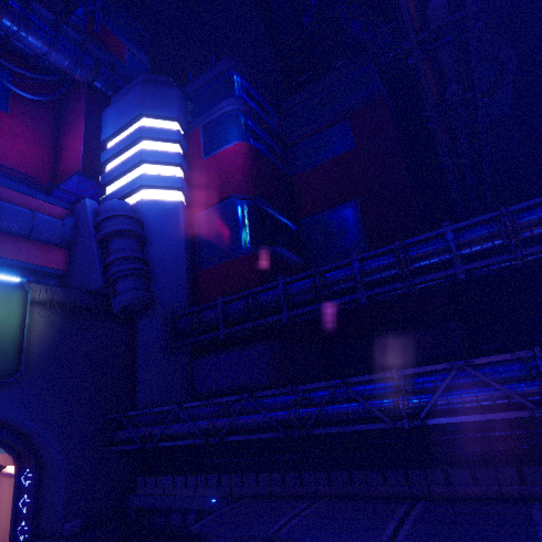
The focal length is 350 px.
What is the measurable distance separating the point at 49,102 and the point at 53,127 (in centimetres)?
294

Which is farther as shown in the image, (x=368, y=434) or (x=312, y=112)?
(x=312, y=112)

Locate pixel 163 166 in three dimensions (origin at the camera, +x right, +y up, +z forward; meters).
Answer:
(-9.57, 9.34, 32.88)

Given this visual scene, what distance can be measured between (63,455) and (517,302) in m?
37.2

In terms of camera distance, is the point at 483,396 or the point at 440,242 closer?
the point at 483,396

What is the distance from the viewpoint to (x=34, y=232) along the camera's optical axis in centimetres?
2515

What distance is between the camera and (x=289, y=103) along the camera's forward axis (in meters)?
39.2

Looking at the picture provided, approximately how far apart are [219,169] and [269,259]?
9.31 meters

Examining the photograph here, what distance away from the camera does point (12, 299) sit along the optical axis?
2072cm

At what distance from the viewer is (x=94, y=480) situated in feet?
71.6

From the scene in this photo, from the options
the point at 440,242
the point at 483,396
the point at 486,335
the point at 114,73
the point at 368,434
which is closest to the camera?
the point at 483,396

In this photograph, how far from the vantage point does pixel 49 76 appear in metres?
35.5

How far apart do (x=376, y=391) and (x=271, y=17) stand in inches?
2393

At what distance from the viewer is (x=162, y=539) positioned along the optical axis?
2123 centimetres

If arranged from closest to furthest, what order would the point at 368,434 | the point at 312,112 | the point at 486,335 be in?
the point at 368,434, the point at 486,335, the point at 312,112

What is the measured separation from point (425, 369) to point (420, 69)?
44.4 ft

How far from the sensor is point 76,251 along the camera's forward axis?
1043 inches

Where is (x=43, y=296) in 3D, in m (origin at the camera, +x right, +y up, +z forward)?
(-13.72, -1.63, 22.38)

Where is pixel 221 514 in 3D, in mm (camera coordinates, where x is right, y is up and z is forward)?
(-2121, -10758, 15374)

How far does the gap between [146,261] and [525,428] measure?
23.3 m

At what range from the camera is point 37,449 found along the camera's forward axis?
2192 centimetres

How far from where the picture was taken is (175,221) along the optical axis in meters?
30.7

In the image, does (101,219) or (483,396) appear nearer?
(483,396)
